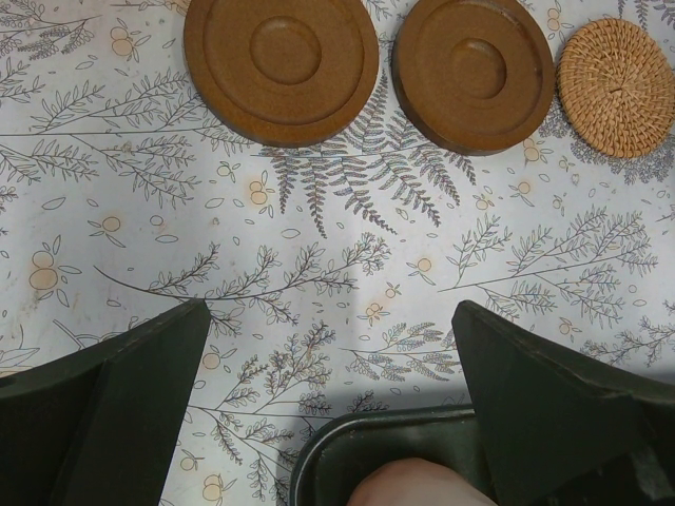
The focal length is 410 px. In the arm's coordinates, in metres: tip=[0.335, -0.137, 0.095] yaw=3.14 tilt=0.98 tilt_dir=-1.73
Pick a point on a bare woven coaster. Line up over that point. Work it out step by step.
Bare woven coaster: at (615, 74)
Spot straight below the gripper: (298, 304)
Offset right in the picture ≈ 0.218 m
Offset up in the picture ≈ 0.158 m
Picture right, in the arm's axes = (cos(yaw), sin(yaw)) = (cos(3.14), sin(3.14)) = (-1.000, 0.002)
Picture up, in the arm's axes = (-sin(yaw), cos(yaw)) = (-0.002, -1.000)
Move = offset right × picture right + offset up × picture up = 0.218 × (-1.000, 0.002) + 0.158 × (-0.002, -1.000) = (-0.218, -0.158) m
Target = tip + move = (0.335, -0.137) + (-0.218, -0.158) = (0.117, -0.295) m
Length of the move = √((-0.218)² + (-0.158)²) = 0.269 m
Already lined up (within 0.02 m)? 0.269 ≥ 0.02, so no
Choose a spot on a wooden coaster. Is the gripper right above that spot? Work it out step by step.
Wooden coaster: at (285, 71)
Spot straight below the gripper: (298, 304)
Offset right in the picture ≈ -0.010 m
Offset up in the picture ≈ 0.132 m
Picture right, in the arm's axes = (cos(yaw), sin(yaw)) = (cos(3.14), sin(3.14)) = (-1.000, 0.002)
Picture up, in the arm's axes = (-sin(yaw), cos(yaw)) = (-0.002, -1.000)
Move = offset right × picture right + offset up × picture up = -0.010 × (-1.000, 0.002) + 0.132 × (-0.002, -1.000) = (0.010, -0.132) m
Target = tip + move = (0.335, -0.137) + (0.010, -0.132) = (0.345, -0.269) m
Length of the move = √(0.010² + (-0.132)²) = 0.132 m
Lined up (within 0.02 m)? 0.132 ≥ 0.02, so no
